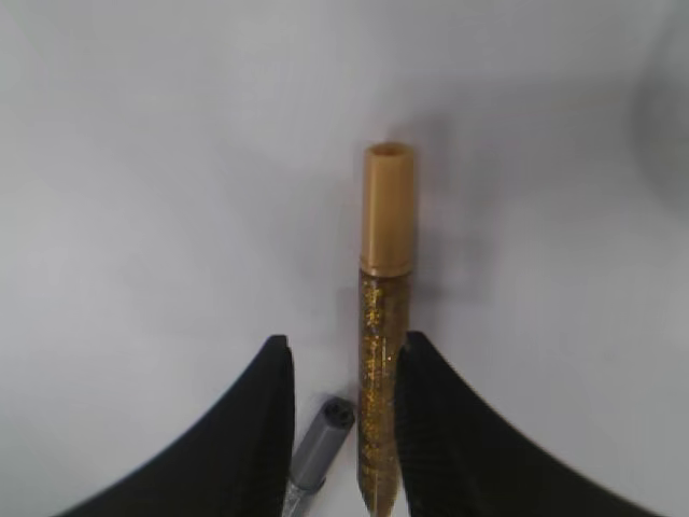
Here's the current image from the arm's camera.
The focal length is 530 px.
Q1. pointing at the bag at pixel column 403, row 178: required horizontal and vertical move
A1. Bag not found.

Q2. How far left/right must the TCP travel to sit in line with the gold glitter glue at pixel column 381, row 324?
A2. 1.1 cm to the right.

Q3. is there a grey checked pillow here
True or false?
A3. False.

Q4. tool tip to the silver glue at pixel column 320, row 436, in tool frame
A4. 0.6 cm to the left, 5.2 cm down, 2.6 cm forward.

